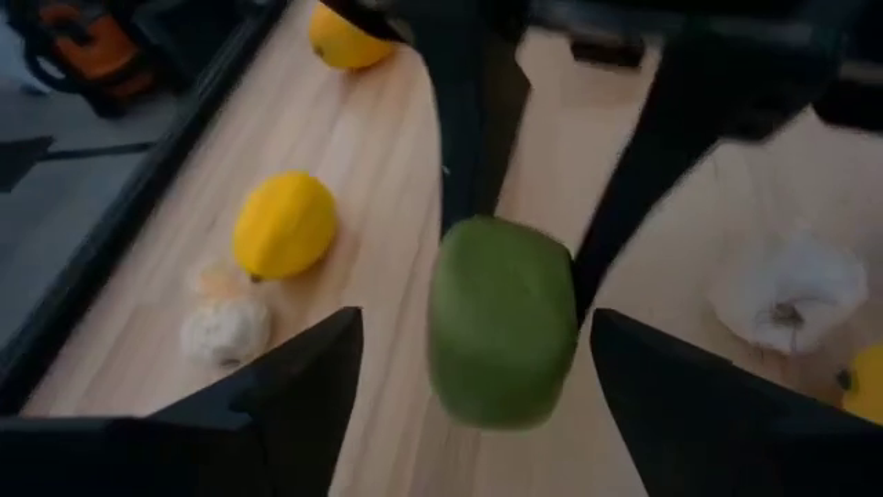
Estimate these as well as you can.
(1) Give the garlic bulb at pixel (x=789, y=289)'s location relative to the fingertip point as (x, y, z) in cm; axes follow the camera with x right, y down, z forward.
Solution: (10.2, -0.7, 3.4)
